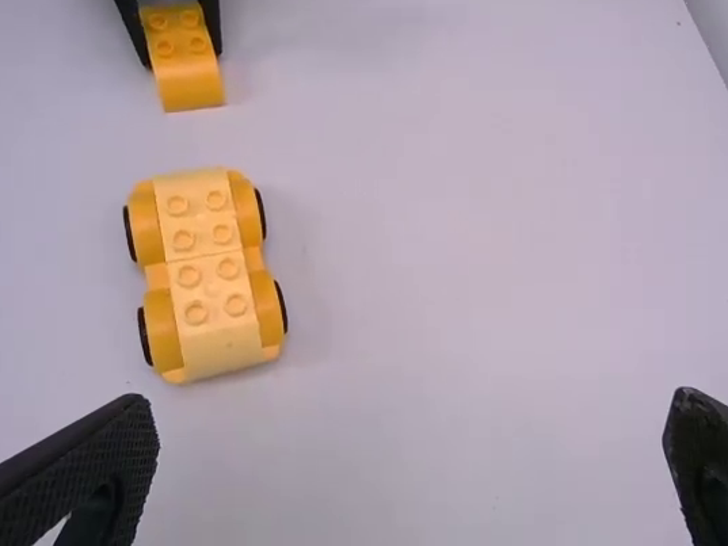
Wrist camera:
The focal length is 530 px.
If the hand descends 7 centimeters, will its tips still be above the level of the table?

Yes

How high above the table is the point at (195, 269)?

Approx. 3.9 centimeters

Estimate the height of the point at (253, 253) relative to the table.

Approx. 1.8 centimeters

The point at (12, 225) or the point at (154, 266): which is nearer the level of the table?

The point at (12, 225)

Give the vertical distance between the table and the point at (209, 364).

Approx. 2.6 centimeters

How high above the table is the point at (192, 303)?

Approx. 3.9 centimeters

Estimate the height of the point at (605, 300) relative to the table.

Approx. 0.0 centimeters

